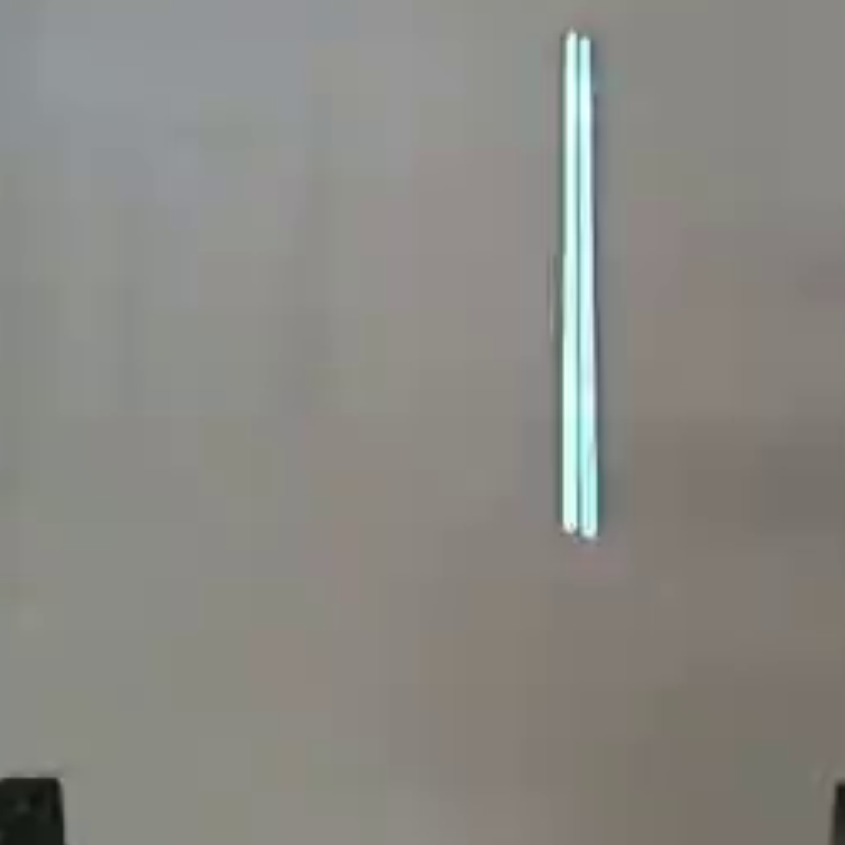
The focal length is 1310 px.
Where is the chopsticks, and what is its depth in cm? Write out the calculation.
Pixel: (575, 279)
Edges: (573, 31), (581, 538)
Size in the image = sqrt((581 - 573)**2 + (538 - 31)**2) = 507 px
Actual size ~ 23.2 cm
Depth = focal length * actual size / size in the image = 1310 * 23.2 / 507 = 59.9 cm
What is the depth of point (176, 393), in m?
0.609
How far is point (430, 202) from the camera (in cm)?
59.1
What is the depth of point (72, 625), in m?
0.631
